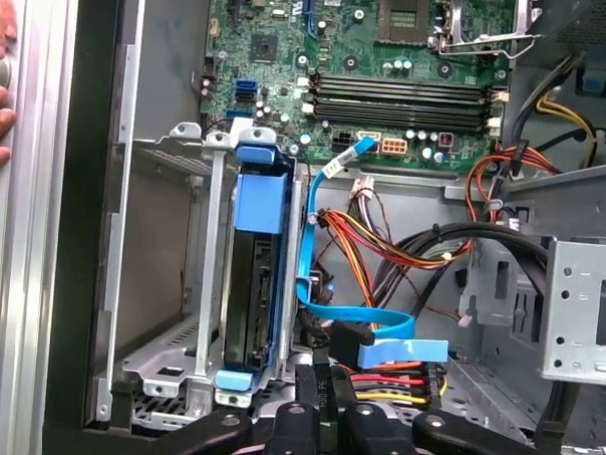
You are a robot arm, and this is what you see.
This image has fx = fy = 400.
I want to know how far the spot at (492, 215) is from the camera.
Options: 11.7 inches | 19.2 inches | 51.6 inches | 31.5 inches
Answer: 11.7 inches
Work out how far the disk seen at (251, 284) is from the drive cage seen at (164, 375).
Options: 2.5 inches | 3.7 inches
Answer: 2.5 inches
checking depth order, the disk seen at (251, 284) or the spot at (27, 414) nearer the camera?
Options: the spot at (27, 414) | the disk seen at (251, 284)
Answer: the disk seen at (251, 284)
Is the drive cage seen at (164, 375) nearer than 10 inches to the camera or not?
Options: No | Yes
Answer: Yes
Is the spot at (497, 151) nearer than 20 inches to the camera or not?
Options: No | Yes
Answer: Yes
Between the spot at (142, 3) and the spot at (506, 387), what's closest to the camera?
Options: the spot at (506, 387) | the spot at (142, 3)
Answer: the spot at (142, 3)
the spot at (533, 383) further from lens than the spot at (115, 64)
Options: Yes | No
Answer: Yes
